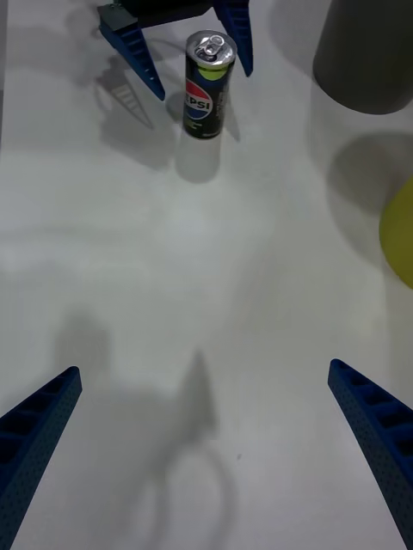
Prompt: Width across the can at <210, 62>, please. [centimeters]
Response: 4.4 cm

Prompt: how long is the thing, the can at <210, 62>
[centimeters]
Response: 11.0 cm

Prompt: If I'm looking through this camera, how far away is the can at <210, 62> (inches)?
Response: 12.4 in

